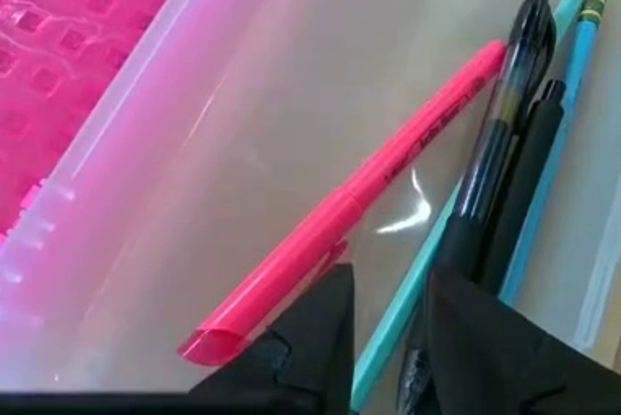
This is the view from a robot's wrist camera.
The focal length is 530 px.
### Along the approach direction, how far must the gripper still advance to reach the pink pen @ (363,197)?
Around 5.1 cm.

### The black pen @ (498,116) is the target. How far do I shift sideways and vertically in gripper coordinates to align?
Right 3.7 cm, up 2.4 cm.

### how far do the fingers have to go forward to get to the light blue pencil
Around 7.0 cm.

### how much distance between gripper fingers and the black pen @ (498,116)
Around 8.0 cm.

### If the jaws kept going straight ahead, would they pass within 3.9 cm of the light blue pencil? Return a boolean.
False

